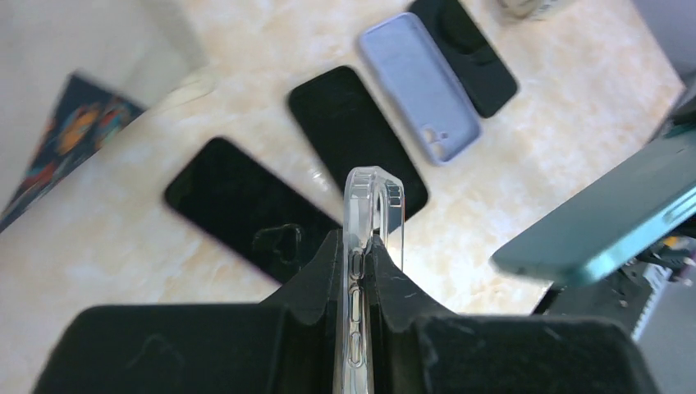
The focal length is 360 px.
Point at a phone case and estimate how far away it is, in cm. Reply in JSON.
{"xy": [405, 57], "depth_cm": 35.7}
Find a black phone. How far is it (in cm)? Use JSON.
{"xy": [226, 193], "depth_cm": 27.5}
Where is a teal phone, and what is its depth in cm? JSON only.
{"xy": [631, 207], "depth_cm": 11.7}
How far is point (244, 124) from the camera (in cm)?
29.3
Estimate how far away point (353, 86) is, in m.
0.33
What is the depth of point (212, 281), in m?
0.27
